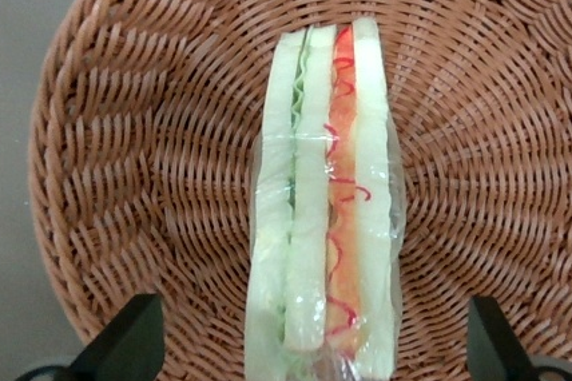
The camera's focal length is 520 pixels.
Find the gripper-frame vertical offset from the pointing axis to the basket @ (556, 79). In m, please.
0.065 m up

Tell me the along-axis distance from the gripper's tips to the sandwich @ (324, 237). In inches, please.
0.6 in

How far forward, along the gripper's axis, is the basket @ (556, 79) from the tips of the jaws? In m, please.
0.105 m

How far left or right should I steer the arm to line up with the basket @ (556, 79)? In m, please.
0.111 m right

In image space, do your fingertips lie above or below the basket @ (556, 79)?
below

